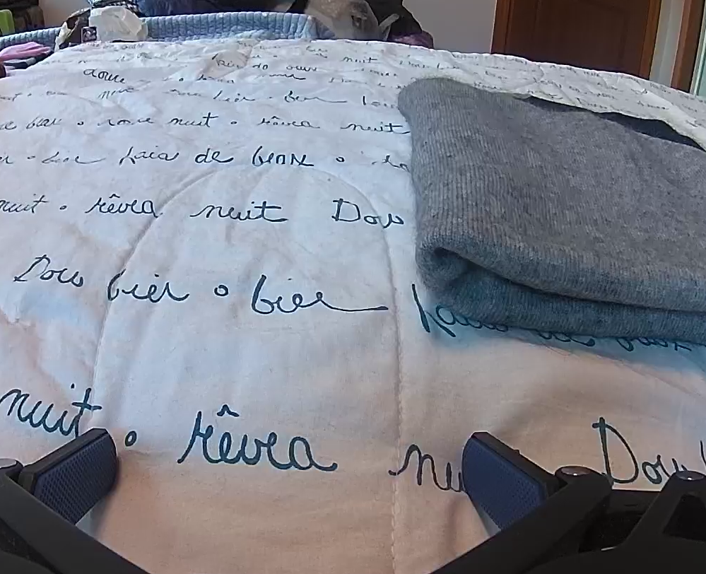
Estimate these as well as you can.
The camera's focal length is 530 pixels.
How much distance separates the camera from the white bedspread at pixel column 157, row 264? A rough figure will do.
Approx. 21 centimetres

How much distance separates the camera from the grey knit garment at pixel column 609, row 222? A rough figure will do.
Approx. 21 centimetres

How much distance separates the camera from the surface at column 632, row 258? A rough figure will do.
Approx. 18 centimetres

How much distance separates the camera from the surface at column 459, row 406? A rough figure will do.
Approx. 16 centimetres

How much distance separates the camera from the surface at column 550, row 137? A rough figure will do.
Approx. 27 centimetres

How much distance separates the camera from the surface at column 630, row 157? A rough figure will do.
Approx. 25 centimetres

